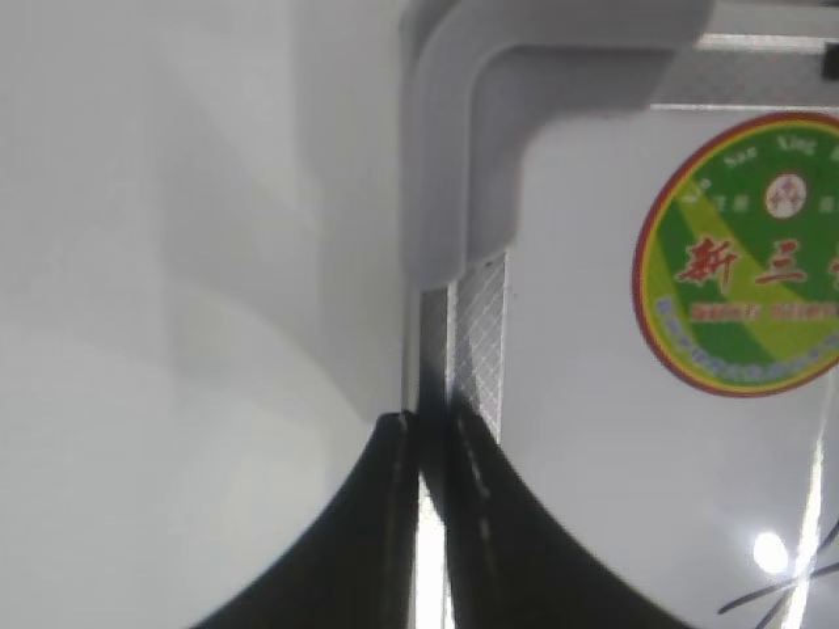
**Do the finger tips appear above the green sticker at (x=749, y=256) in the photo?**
no

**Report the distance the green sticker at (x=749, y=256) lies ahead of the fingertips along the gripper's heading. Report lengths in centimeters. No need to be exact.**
2 cm

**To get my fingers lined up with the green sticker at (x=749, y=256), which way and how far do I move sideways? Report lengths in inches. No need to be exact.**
right 2 in

